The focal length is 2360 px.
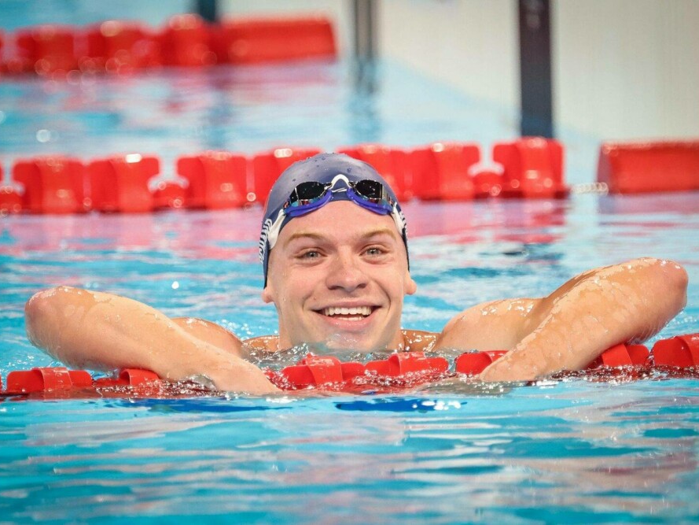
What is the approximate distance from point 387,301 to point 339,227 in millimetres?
294

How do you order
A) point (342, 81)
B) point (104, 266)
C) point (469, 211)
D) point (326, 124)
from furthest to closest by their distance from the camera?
point (342, 81), point (326, 124), point (469, 211), point (104, 266)

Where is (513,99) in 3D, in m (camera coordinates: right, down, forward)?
(2.03, -2.01, 29.13)

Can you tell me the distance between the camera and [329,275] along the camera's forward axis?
7.75m

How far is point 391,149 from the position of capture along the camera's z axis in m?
20.0

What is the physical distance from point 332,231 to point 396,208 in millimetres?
534

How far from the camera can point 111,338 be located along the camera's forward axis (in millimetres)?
7475

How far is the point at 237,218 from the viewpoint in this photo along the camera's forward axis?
60.1 ft

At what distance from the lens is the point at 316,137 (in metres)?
26.9

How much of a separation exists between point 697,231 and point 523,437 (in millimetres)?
9320

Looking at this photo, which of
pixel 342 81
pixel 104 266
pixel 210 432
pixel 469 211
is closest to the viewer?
pixel 210 432

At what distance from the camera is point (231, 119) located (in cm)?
3000

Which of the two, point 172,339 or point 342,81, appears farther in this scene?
point 342,81

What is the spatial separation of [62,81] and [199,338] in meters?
30.7

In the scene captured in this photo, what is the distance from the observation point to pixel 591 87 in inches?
963

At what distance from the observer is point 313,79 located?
37158 millimetres

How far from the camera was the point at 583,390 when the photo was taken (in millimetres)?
7224

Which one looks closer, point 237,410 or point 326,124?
point 237,410

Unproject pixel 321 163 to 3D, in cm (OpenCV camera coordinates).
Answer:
(-10, -35, 843)

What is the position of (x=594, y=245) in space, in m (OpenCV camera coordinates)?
(1.52, -0.11, 14.60)

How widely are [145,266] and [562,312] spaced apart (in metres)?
7.01

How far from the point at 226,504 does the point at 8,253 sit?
1037cm

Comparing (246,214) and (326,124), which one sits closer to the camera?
(246,214)
